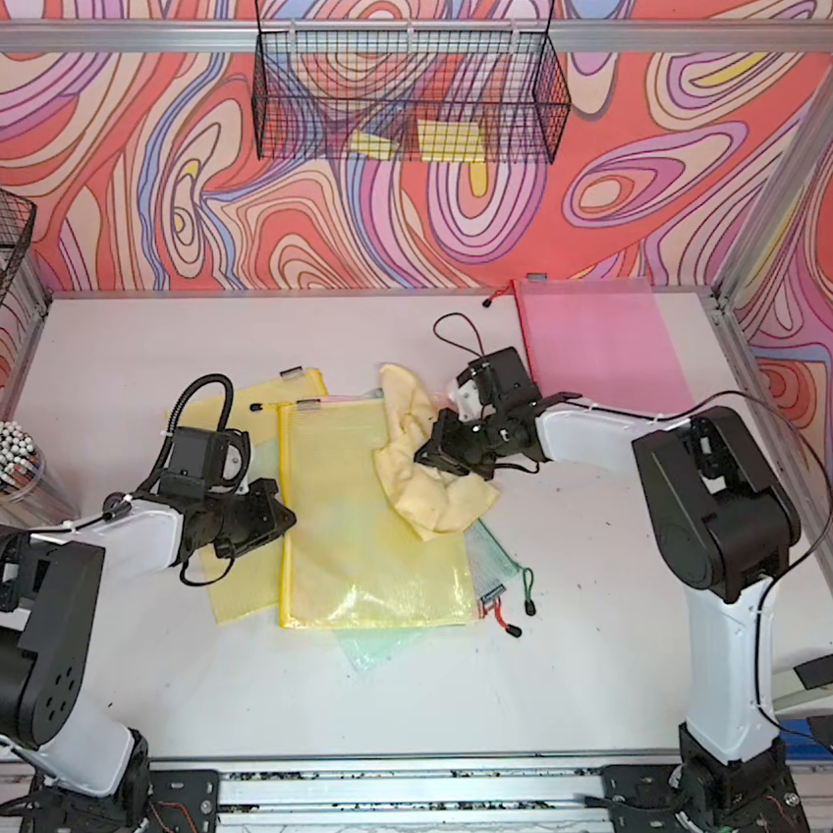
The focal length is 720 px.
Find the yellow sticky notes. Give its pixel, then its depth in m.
(441, 144), 0.845 m
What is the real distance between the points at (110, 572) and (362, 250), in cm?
76.8
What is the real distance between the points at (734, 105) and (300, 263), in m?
0.69
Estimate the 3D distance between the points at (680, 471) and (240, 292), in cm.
85.8
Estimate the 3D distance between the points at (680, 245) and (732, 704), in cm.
79.6
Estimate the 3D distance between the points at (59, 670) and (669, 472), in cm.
46.4
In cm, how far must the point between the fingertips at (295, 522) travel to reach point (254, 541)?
10.0
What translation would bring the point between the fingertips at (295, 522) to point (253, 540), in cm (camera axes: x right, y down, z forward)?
-4.1, 0.1, -9.4
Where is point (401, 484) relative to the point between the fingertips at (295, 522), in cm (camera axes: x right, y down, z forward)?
14.0, -4.2, 3.7
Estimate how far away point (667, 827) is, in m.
0.74
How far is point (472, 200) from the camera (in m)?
1.14
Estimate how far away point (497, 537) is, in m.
0.94
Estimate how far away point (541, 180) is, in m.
1.12
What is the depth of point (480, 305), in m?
1.22
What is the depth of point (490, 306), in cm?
121.4
